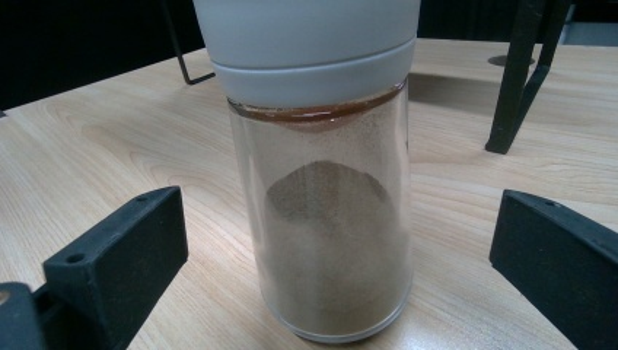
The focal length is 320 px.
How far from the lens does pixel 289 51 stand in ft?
0.217

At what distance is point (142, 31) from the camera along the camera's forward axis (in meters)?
0.850

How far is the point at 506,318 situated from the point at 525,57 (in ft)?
0.479

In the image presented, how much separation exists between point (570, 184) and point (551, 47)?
0.680 ft

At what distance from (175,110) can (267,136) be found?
29.1cm

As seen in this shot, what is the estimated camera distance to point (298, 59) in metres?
0.067

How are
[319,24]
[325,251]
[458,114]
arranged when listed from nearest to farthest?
1. [319,24]
2. [325,251]
3. [458,114]

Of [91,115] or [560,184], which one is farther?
[91,115]

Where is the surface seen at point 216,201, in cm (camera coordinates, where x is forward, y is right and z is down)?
(20.1, -5.8, 1.7)

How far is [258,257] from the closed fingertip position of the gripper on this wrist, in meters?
0.036

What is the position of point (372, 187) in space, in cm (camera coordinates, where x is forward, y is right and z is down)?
(9.0, 1.8, 0.3)

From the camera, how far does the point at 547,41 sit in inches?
12.19

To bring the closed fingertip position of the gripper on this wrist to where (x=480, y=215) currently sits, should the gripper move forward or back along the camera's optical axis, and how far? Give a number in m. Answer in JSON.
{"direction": "forward", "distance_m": 0.056}

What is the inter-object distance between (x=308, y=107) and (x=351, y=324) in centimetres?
8.0

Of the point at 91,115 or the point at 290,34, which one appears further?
the point at 91,115

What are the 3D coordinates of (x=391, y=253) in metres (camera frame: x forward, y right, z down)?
(0.106, 0.028, 0.026)

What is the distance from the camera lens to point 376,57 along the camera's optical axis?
0.230 feet

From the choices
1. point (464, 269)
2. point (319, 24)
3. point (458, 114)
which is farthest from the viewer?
point (458, 114)

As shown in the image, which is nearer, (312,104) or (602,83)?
(312,104)

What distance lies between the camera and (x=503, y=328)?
119 mm

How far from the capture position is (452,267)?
0.470ft

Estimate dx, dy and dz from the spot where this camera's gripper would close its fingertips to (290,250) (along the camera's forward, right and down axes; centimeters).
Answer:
(-1.2, -1.4, 1.5)

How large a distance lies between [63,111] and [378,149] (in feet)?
1.423

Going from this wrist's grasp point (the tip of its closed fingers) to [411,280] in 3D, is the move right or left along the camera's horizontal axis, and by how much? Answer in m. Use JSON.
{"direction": "right", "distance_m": 0.034}

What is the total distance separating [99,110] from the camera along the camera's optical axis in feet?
1.193

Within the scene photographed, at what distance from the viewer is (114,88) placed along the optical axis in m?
0.437

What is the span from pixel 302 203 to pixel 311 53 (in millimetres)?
41
